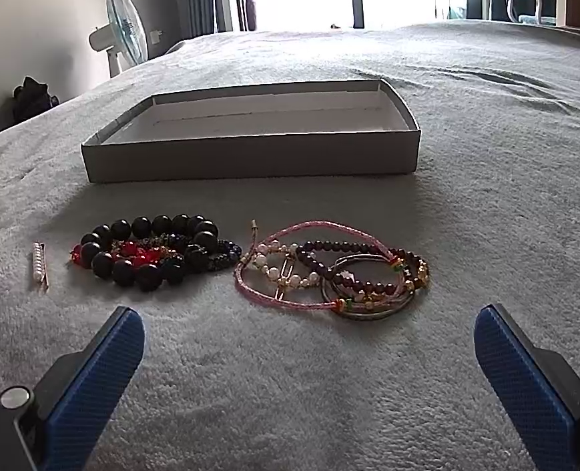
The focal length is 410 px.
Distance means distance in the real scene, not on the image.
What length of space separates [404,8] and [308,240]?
2798 millimetres

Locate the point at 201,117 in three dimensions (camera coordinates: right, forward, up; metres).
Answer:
(-0.111, 0.492, 0.147)

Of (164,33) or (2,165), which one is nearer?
(2,165)

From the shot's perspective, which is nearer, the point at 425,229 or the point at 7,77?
the point at 425,229

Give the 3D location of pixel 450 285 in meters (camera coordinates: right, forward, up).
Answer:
(0.085, 0.207, -0.028)

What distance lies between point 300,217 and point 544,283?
0.163m

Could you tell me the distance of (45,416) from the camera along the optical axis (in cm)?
6.6

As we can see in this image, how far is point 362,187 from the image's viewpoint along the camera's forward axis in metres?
0.309

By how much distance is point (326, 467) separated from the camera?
0.125m

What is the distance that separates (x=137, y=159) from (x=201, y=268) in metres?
0.153

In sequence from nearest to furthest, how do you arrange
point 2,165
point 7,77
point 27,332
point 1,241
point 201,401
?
point 201,401 < point 27,332 < point 1,241 < point 2,165 < point 7,77

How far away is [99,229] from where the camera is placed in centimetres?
24.8

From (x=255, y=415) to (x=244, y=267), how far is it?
0.102 metres

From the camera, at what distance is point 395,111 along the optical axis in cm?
40.2

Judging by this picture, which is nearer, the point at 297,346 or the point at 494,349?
the point at 494,349

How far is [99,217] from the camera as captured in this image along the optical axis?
0.294 meters

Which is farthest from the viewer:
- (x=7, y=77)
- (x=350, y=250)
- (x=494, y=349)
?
(x=7, y=77)

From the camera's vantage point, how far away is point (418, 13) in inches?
95.69

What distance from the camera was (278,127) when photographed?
43.5 cm

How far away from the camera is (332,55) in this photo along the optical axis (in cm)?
78.7

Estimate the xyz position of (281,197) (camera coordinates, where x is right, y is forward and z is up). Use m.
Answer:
(-0.006, 0.304, 0.028)

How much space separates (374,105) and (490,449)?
0.420m

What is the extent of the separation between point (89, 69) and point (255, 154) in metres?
1.968
